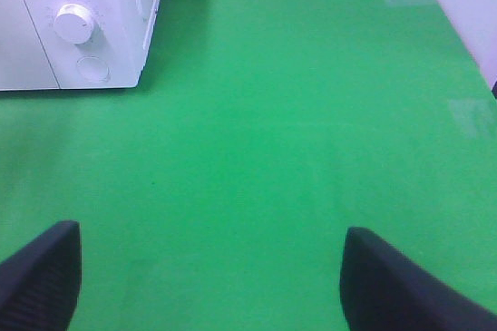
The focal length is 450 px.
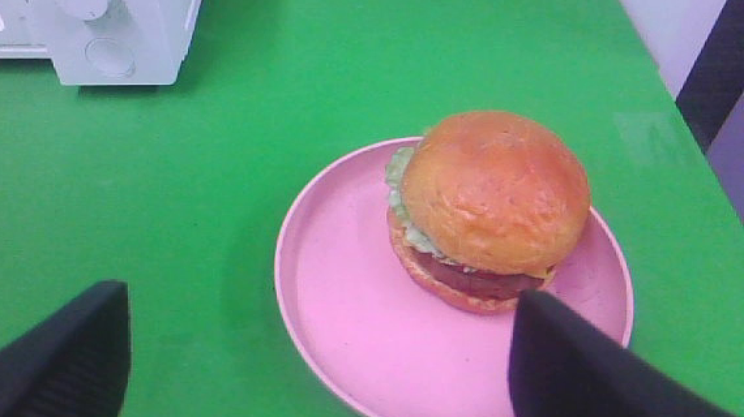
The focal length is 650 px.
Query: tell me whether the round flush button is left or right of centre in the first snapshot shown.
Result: left
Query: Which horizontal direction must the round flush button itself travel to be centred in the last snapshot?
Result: right
